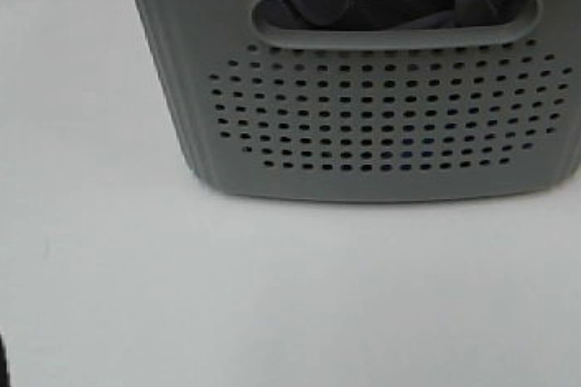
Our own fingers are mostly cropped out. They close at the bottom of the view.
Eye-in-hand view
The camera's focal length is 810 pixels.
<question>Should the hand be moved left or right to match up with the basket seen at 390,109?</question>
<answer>right</answer>
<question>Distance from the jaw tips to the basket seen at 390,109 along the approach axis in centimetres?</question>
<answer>27</answer>
